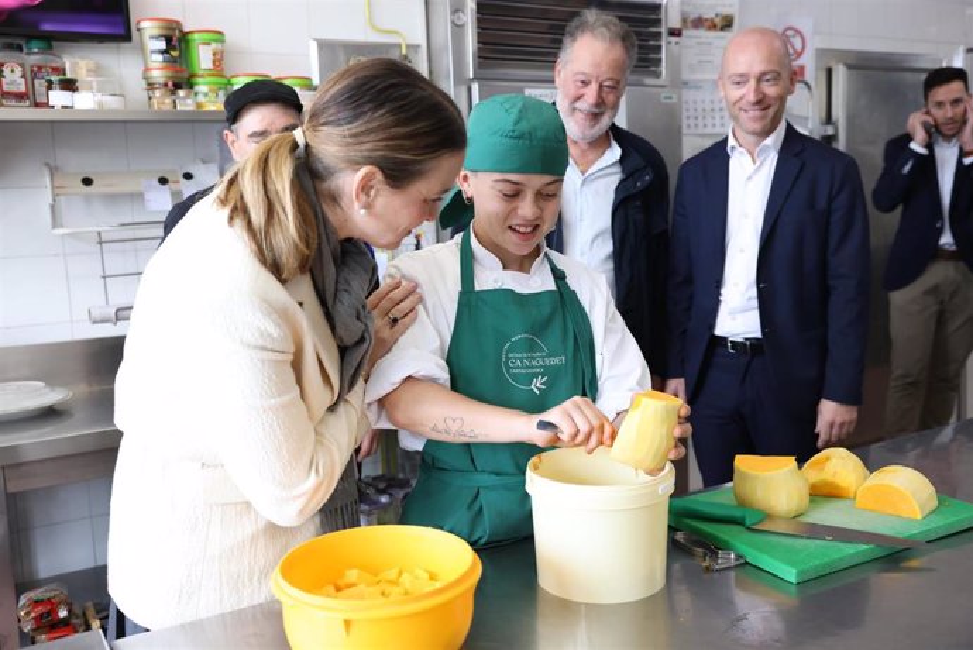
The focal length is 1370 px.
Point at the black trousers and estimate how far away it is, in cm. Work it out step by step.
Location: (745, 415)
Opposite edges: (702, 371), (798, 461)
Apparent size = √((798 − 702)² + (461 − 371)²) = 132 px
True size ≈ 30.9 cm
Depth = focal length × true size ÷ apparent size = 1370 × 30.9 ÷ 132 = 320.7 cm
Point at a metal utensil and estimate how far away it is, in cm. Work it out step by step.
Location: (781, 525)
Opposite edges: (669, 505), (922, 544)
Apparent size = √((922 − 669)² + (544 − 505)²) = 256 px
True size ≈ 36.9 cm
Depth = focal length × true size ÷ apparent size = 1370 × 36.9 ÷ 256 = 197.5 cm
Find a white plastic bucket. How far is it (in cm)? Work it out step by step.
Location: (598, 526)
Opposite edges: (559, 450), (636, 599)
Apparent size = √((636 − 559)² + (599 − 450)²) = 168 px
True size ≈ 21.9 cm
Depth = focal length × true size ÷ apparent size = 1370 × 21.9 ÷ 168 = 178.6 cm
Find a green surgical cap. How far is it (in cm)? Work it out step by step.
Location: (509, 144)
Opposite edges: (439, 215), (553, 106)
Apparent size = √((553 − 439)² + (215 − 106)²) = 158 px
True size ≈ 24.1 cm
Depth = focal length × true size ÷ apparent size = 1370 × 24.1 ÷ 158 = 209.0 cm
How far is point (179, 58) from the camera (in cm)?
336.3
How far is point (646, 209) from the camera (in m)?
3.319
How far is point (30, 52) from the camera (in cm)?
318.7
